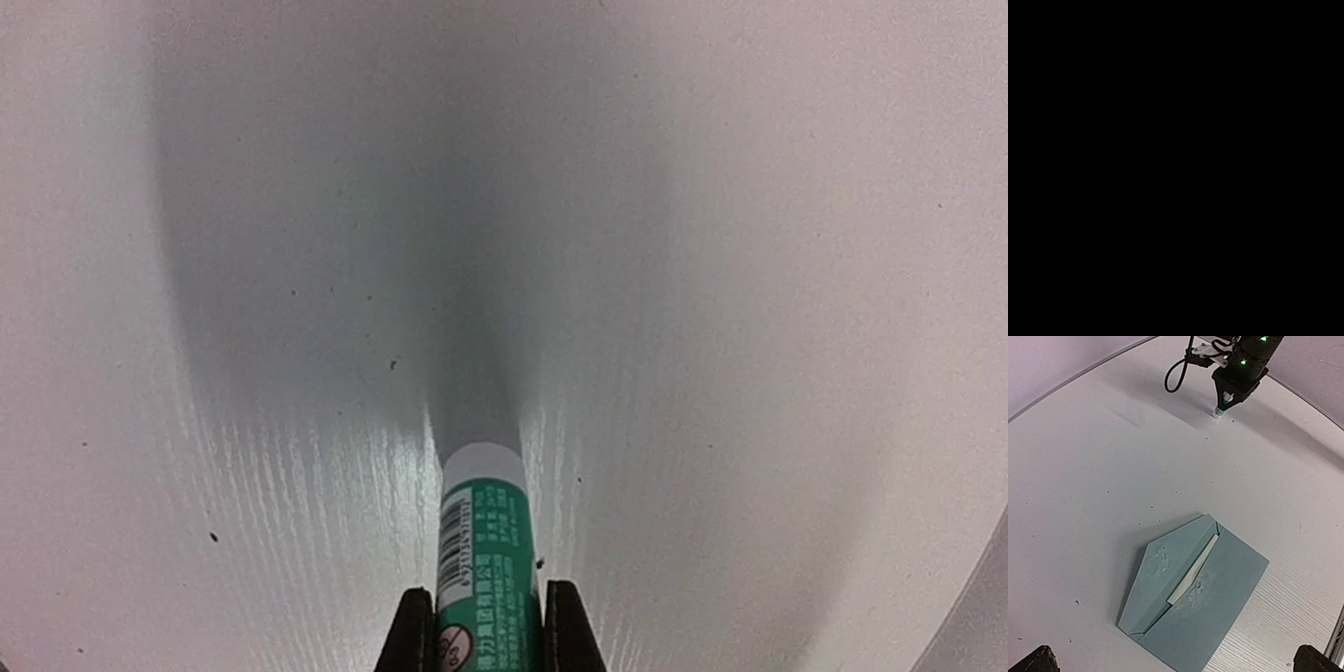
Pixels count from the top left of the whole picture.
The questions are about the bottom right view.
lateral offset of the envelope at [1206, 605] from the gripper fingers? (in m)
Right 0.040 m

Please estimate how far the envelope at [1206, 605] lies ahead of the gripper tips along its pointing axis. (in m)
0.233 m

How far past the fingertips, in the pointing direction, is the letter at [1192, 572]? (in m)
0.269 m

If the gripper were to line up with the letter at [1192, 572], would it shift left or right?
Right

